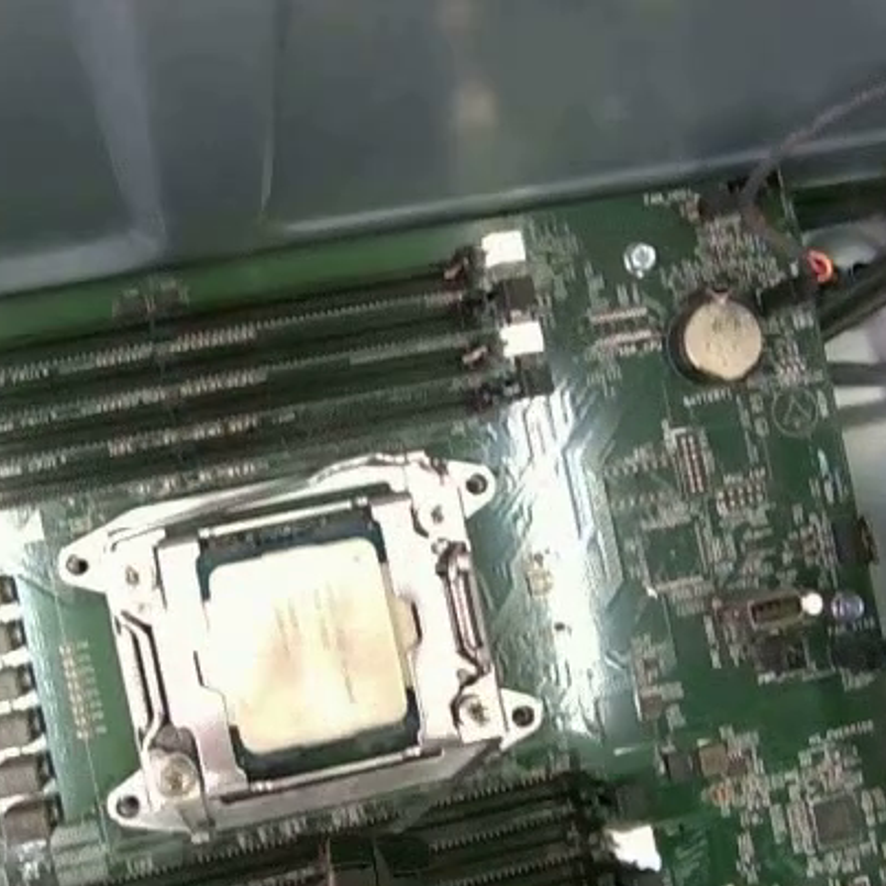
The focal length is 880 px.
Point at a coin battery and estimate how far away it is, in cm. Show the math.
Location: (713, 337)
Endpoints: (672, 324), (762, 354)
Span in pixels = sqrt((762 - 672)^2 + (354 - 324)^2) = 95 px
True span: about 2.3 cm
Depth = focal length * true span / span in pixels = 880 * 2.3 / 95 = 21.3 cm
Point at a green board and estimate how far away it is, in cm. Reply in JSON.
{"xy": [678, 550], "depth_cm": 21.3}
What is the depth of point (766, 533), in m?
0.215
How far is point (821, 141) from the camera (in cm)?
20.8
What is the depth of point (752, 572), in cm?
21.5
